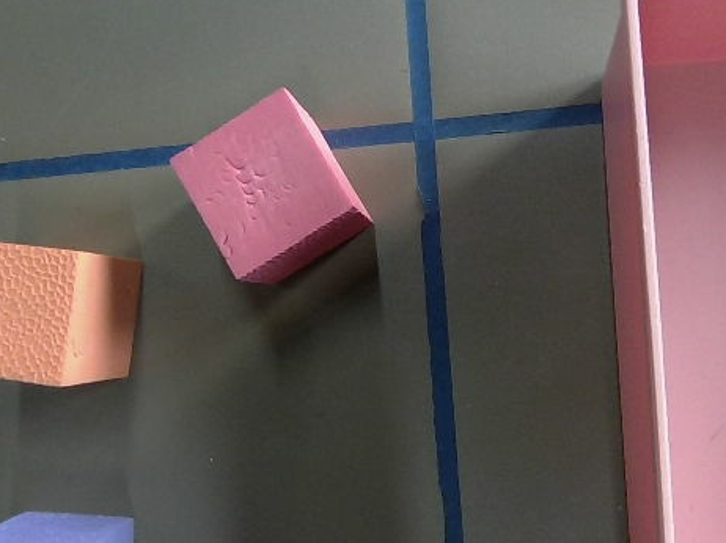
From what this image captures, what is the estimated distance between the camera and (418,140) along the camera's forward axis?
365mm

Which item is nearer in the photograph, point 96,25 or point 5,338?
point 5,338

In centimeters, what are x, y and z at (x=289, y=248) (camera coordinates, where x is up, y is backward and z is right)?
(1.0, -31.4, -3.1)

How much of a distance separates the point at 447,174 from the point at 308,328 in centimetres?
10.4

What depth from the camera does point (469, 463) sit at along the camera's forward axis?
1.158 feet

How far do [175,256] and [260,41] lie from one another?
12.0cm

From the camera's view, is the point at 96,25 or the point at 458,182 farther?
the point at 96,25

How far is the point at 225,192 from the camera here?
1.043ft

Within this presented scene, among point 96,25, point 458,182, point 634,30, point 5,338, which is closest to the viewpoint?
point 634,30

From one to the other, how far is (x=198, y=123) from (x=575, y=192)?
196 mm

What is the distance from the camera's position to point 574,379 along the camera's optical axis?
0.35m

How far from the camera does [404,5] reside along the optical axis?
14.56 inches

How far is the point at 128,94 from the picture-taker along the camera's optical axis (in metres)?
0.39

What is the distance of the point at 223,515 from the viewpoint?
37.1 centimetres

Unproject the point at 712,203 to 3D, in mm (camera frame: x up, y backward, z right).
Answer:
(33, -339, 167)

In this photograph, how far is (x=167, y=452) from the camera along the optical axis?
14.83 inches

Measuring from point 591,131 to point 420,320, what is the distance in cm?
12.6

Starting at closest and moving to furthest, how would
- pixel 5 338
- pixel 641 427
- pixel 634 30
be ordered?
pixel 634 30
pixel 641 427
pixel 5 338

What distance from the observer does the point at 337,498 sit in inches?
14.26

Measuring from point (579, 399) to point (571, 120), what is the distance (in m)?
0.14

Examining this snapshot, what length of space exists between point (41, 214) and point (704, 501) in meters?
0.36

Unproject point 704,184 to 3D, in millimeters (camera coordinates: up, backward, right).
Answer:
(42, -340, 163)
